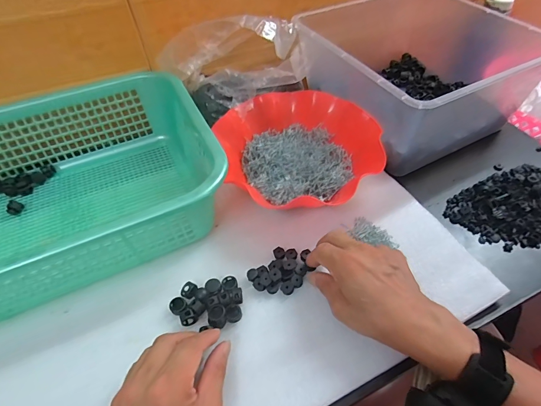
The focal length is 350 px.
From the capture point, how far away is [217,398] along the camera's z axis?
291 millimetres

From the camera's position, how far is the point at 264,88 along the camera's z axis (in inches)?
20.41

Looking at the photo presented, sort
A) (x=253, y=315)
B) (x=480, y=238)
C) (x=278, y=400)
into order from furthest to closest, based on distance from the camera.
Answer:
(x=480, y=238) → (x=253, y=315) → (x=278, y=400)

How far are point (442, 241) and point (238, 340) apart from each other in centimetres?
26.1

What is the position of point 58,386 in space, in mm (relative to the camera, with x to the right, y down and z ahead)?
(-203, 177, 351)

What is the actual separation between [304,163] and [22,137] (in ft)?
1.297

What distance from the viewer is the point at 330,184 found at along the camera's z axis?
1.456 ft

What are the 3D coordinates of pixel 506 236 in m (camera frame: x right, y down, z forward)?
(0.295, 0.042, 0.407)

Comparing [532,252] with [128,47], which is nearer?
[532,252]

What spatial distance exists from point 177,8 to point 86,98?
0.598 ft

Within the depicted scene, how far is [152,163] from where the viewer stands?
0.541 meters

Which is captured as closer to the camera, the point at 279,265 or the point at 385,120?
the point at 279,265

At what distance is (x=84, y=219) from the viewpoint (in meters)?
0.469

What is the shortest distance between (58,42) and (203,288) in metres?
0.378

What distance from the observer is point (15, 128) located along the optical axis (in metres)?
0.509

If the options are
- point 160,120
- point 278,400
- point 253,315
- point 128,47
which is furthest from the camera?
point 160,120

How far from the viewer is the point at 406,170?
486 millimetres

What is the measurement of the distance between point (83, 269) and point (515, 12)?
1212 mm

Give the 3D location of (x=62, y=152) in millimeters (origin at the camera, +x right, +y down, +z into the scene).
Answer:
(-306, -74, 545)

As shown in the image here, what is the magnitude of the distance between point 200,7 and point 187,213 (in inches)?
12.98

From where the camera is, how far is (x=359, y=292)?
0.987 feet

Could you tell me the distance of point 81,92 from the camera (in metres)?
0.516

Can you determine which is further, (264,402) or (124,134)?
(124,134)
